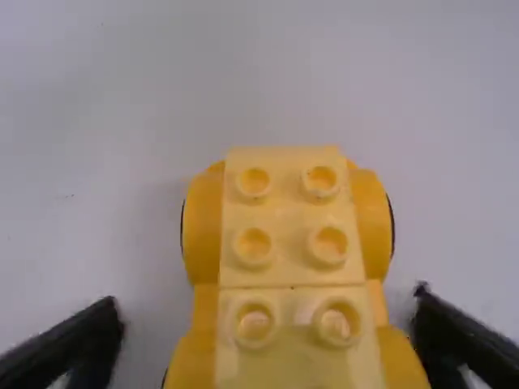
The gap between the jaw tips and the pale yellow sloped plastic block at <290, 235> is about 3.6 cm.
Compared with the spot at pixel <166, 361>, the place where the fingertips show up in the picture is higher.
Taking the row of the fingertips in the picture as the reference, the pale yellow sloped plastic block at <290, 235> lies above it.
